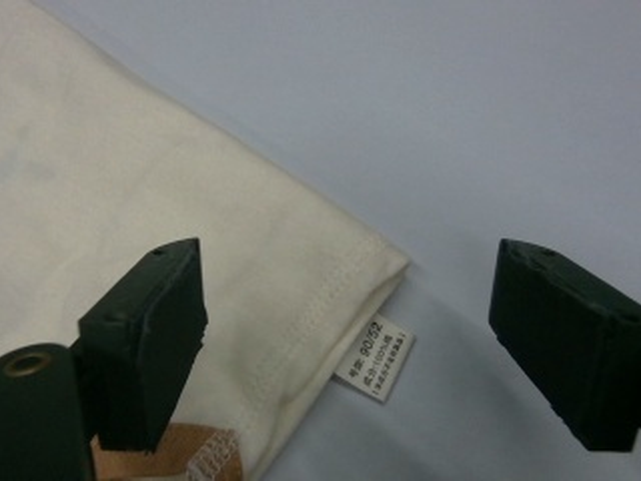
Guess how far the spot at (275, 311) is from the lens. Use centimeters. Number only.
12.2
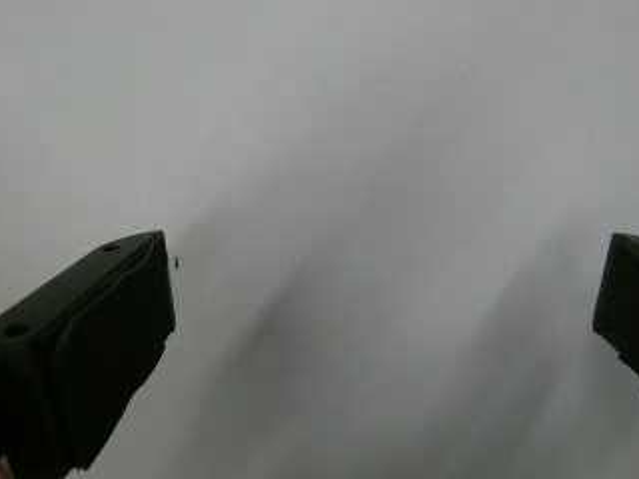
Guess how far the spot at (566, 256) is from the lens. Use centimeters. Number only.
10.9
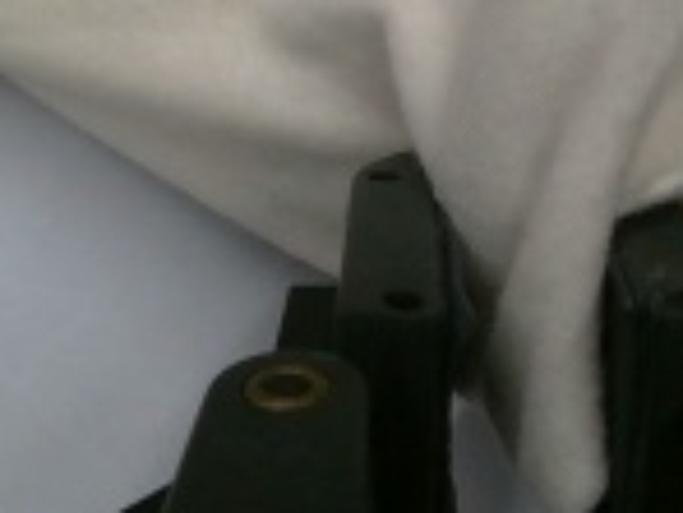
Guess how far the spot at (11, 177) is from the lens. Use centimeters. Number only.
13.9
